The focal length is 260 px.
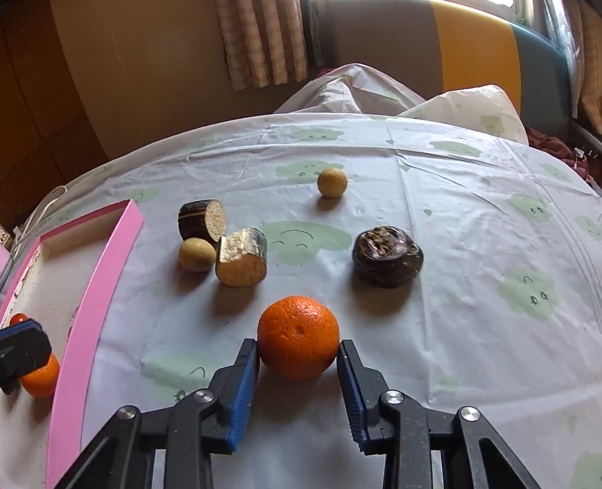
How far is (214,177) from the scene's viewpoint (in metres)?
0.280

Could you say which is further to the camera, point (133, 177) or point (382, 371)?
point (133, 177)

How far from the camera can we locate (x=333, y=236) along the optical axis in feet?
0.625

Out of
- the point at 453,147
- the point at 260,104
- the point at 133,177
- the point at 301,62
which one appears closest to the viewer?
the point at 453,147

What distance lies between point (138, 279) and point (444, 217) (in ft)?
0.836

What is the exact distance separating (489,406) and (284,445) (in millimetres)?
106

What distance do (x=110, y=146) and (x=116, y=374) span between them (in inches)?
69.97

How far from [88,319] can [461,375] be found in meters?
0.239

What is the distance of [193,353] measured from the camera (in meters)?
0.135

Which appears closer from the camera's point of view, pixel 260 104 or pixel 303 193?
pixel 303 193

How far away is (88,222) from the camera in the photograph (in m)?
0.231

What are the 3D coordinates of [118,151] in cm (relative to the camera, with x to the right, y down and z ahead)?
(-115.6, -64.3, 132.8)

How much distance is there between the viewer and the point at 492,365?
105 millimetres

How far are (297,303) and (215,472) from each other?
0.094 metres

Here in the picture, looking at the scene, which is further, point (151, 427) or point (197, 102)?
point (197, 102)

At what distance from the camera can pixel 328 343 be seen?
0.336 feet

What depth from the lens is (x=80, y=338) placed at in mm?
123

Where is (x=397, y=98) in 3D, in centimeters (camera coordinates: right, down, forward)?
(24.8, -38.8, 58.0)

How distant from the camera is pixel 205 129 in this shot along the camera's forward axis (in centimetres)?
37.6

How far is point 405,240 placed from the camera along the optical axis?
151 millimetres

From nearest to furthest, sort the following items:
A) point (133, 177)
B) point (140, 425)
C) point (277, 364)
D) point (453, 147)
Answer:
point (140, 425) < point (277, 364) < point (453, 147) < point (133, 177)

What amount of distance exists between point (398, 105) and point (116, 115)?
1.510 m

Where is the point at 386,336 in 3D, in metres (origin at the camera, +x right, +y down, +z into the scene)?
(0.046, 0.048, 0.130)
